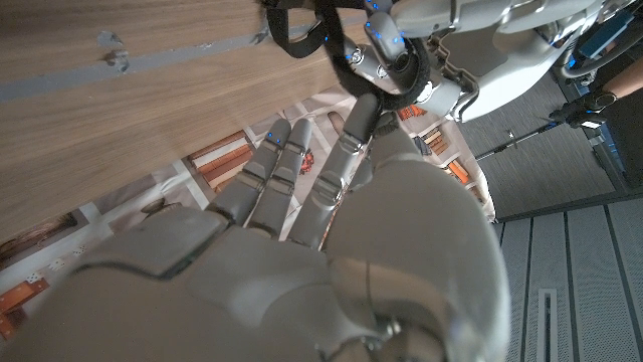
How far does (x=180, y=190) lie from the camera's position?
17.48 inches

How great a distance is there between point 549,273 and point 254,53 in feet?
6.348

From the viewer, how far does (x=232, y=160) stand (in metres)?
0.512

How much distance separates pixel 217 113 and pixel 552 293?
185.7 centimetres

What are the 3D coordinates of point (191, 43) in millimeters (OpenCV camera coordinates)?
(-141, -142, 236)

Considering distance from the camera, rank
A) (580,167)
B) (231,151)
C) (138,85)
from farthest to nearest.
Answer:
(580,167) > (231,151) > (138,85)

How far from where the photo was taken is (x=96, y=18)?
0.163 m

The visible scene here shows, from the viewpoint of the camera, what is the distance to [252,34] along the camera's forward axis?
287mm

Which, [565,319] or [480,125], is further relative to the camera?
[480,125]

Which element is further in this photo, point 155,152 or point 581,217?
point 581,217

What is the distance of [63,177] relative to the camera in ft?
0.899

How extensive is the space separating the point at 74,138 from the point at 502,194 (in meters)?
2.410

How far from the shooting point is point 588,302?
114.8cm

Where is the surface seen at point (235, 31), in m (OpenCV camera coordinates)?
(-0.106, -0.171, 0.264)

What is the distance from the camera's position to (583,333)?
106.9 cm

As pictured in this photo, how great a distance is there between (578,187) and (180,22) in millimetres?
2340

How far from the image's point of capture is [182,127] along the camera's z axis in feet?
1.164

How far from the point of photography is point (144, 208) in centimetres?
40.7

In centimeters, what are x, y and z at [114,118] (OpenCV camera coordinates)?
(-23.6, -7.3, 25.0)

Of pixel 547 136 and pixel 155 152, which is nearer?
pixel 155 152

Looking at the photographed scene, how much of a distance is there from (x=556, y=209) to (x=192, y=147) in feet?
7.817

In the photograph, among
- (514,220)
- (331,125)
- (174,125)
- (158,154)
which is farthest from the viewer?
(514,220)

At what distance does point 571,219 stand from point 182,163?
2.330 metres
